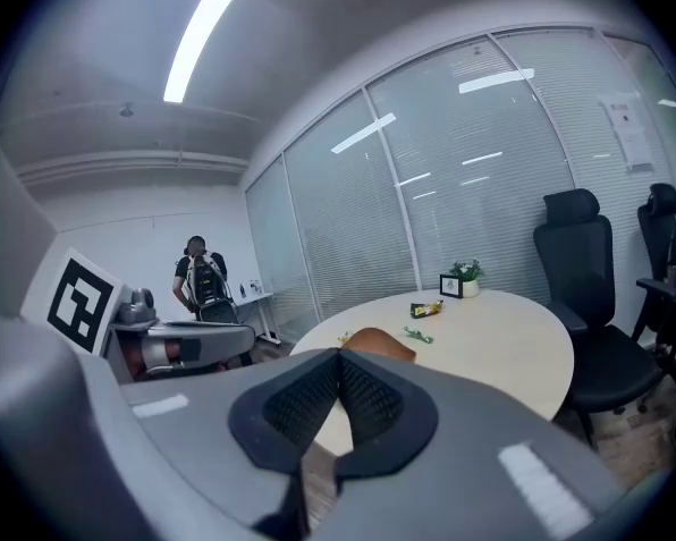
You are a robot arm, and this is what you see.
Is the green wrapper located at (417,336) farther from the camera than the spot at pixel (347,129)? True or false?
False.

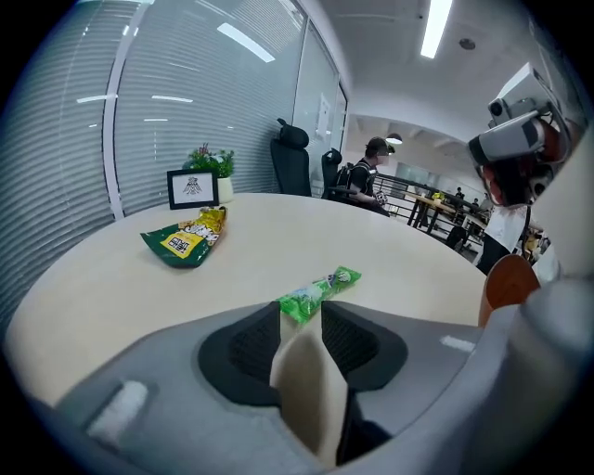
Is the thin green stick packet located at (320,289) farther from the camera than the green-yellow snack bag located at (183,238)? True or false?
False.

